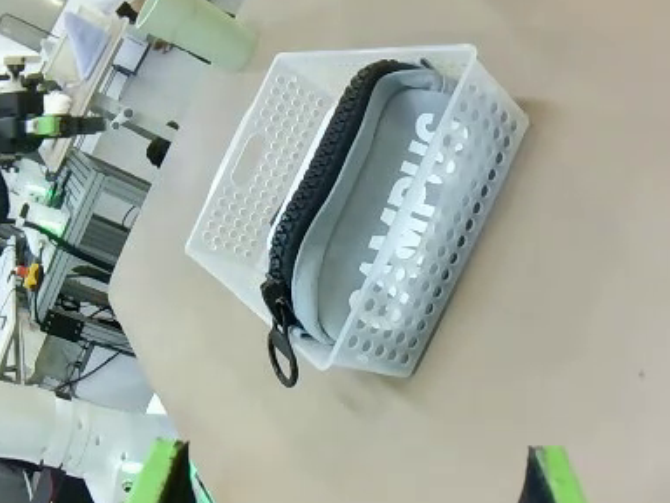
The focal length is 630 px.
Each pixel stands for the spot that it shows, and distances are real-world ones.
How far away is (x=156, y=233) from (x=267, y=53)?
308 millimetres

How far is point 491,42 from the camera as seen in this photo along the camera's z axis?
1.531 feet

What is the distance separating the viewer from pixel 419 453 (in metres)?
0.379

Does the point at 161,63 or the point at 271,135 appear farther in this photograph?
the point at 161,63

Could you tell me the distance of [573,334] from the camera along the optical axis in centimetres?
32.5

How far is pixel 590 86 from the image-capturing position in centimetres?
37.4

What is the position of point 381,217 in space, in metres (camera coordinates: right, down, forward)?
(0.030, -0.022, 0.406)

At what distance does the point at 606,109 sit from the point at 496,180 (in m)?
0.086

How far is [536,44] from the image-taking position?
1.398 feet

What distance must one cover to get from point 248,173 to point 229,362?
0.184 m

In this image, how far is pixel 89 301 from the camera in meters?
2.209

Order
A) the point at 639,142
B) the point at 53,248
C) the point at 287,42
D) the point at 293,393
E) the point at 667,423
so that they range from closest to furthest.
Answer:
the point at 667,423
the point at 639,142
the point at 293,393
the point at 287,42
the point at 53,248

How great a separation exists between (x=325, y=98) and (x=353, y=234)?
0.850 ft

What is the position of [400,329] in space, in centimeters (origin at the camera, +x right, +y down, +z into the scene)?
(4.1, 4.8, 39.1)

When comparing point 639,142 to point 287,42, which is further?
point 287,42

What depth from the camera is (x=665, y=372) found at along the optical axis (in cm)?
27.4

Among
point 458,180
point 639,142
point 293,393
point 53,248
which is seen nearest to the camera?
point 639,142

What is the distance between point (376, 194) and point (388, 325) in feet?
0.284

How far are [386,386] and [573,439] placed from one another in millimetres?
150

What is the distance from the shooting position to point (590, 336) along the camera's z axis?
31.5 centimetres

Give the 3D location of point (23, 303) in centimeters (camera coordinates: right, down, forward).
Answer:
(-125.4, 20.5, 233.4)

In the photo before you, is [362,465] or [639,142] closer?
[639,142]

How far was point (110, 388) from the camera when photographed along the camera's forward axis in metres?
2.590
